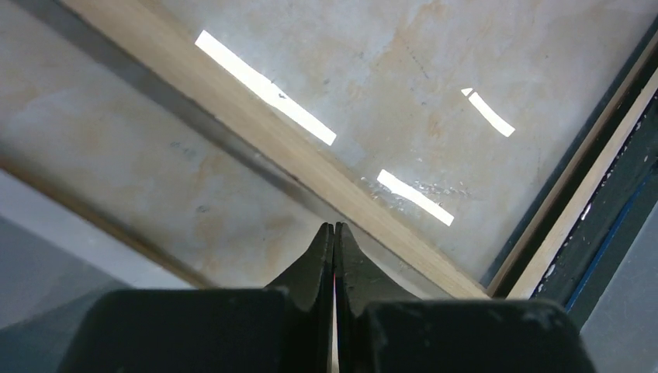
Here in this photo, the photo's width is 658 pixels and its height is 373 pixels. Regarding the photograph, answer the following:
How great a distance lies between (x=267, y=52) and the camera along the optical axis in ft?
0.449

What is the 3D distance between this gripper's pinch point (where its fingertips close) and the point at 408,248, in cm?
6.3

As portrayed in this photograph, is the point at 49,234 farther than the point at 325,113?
No

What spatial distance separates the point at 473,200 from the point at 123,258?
0.201m

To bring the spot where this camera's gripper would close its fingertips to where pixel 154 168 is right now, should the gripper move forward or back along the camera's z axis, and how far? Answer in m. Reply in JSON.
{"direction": "back", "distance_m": 0.021}

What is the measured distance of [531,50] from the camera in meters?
0.214

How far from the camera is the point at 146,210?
13.1 cm

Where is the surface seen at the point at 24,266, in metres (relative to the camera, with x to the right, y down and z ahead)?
(-0.106, 0.027, 0.113)

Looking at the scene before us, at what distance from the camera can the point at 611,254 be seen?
1.140 feet

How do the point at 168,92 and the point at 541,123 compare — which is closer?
the point at 168,92

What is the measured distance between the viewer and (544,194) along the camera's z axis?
266 millimetres

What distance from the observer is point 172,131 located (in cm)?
12.8

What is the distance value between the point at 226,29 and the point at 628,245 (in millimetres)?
449

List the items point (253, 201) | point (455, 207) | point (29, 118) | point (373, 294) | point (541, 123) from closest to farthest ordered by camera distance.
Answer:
point (373, 294) < point (29, 118) < point (253, 201) < point (455, 207) < point (541, 123)

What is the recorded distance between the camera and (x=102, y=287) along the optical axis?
12.6cm

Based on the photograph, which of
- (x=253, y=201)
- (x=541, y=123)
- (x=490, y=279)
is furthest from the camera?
(x=490, y=279)

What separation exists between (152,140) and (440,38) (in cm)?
14.8

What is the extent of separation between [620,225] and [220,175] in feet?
1.297

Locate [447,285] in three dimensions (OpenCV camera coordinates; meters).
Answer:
(0.073, 0.064, 0.217)

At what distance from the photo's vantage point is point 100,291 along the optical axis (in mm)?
126

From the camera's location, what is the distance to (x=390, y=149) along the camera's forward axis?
7.11 inches

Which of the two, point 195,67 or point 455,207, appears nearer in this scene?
point 195,67

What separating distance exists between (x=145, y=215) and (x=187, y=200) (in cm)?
1.6

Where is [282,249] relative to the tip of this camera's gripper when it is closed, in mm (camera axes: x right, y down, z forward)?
(-25, 11, 16)

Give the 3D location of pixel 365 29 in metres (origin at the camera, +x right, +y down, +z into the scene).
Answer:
(0.015, -0.073, 0.155)

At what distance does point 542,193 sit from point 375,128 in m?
0.174

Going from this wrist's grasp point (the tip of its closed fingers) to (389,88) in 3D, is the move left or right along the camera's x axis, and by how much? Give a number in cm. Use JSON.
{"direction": "right", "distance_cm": 2.8}
